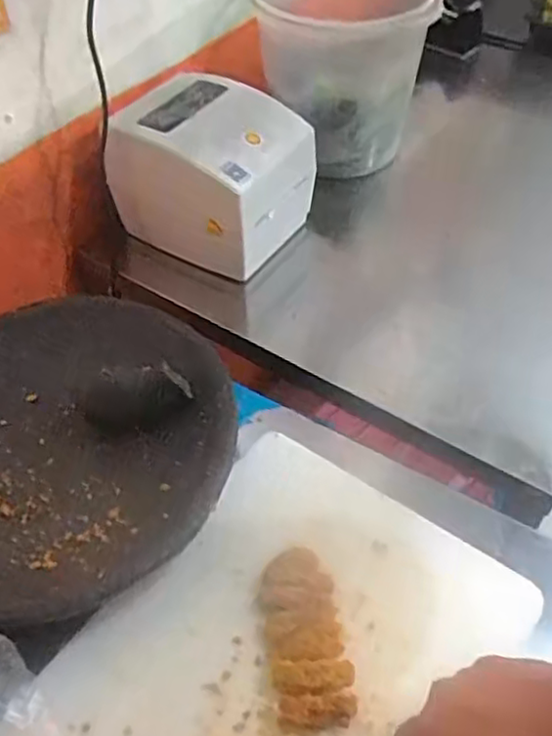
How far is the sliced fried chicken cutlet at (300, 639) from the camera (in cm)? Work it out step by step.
Edge pixels: (291, 547), (321, 730)
Physical size ≈ 14.8 cm
Apparent size = √((321 − 291)² + (730 − 547)²) = 185 px
Focal length ≈ 680 px
Distance from the camera = focal length × physical size ÷ apparent size = 680 × 14.8 ÷ 185 = 54.4 cm
